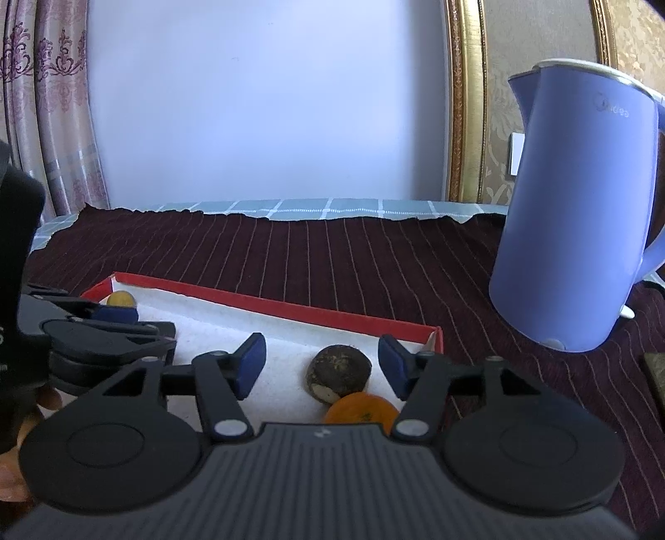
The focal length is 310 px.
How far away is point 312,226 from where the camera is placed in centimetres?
43.3

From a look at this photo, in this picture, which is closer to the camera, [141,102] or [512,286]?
[512,286]

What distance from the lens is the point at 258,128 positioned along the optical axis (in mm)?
745

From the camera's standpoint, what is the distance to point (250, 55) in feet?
2.13

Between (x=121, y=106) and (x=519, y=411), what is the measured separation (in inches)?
47.28

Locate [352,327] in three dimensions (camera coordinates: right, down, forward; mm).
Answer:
(21, 44, 212)

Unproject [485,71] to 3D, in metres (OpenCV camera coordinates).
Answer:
(0.314, -0.374, 0.451)

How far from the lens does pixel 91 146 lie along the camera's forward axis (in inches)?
35.18

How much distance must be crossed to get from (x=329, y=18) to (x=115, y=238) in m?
0.66

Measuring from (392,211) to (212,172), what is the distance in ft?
1.94

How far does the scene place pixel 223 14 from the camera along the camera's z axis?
23.52 inches

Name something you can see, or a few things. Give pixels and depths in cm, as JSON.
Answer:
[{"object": "blue kettle", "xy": [570, 216], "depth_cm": 17.1}]

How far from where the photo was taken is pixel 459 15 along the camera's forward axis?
406mm

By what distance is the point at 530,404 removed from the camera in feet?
0.18

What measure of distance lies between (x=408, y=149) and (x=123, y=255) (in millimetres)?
631

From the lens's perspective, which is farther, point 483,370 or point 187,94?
point 187,94

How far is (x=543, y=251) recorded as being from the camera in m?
0.20

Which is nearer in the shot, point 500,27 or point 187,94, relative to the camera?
point 500,27
